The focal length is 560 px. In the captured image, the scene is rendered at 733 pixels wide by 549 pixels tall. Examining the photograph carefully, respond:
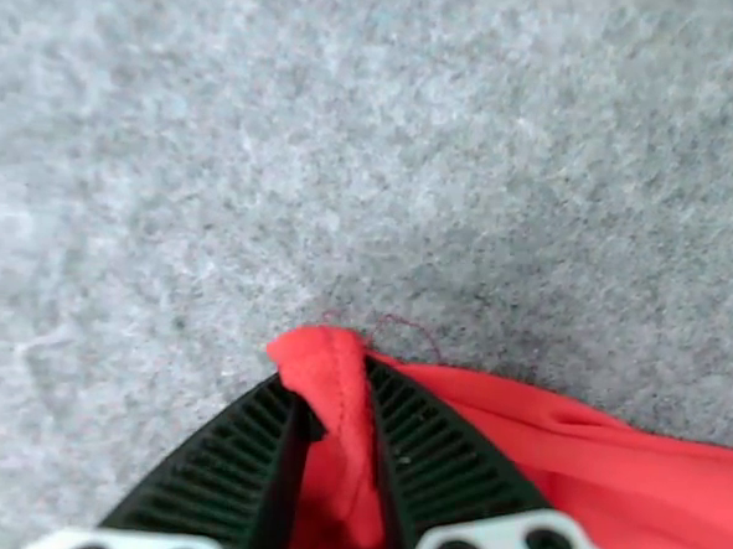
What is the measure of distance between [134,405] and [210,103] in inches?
3.00

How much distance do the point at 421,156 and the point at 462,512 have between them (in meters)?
0.077

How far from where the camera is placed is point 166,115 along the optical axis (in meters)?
0.123

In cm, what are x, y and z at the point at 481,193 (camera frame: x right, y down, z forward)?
(2.7, -1.9, 13.2)

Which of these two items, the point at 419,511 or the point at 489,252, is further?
the point at 489,252

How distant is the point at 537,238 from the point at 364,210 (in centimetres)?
4.2

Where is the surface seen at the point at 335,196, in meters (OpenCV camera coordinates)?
(-0.007, -0.018, 0.130)

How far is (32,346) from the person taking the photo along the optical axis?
5.29 inches

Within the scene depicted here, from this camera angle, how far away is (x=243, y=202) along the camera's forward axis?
128 millimetres

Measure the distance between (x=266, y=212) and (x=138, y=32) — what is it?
0.045m

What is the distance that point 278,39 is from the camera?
120 millimetres

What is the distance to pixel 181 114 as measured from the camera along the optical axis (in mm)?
123

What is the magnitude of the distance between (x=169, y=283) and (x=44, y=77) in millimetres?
51

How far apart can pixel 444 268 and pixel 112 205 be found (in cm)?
7.8

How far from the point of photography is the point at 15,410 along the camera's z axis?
0.455 ft

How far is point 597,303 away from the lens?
14.1 cm

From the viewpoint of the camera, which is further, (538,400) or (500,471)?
(538,400)

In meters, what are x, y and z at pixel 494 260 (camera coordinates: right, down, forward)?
(0.031, -0.003, 0.137)

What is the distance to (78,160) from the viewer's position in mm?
124

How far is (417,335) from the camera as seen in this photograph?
0.141 m

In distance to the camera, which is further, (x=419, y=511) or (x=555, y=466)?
(x=555, y=466)
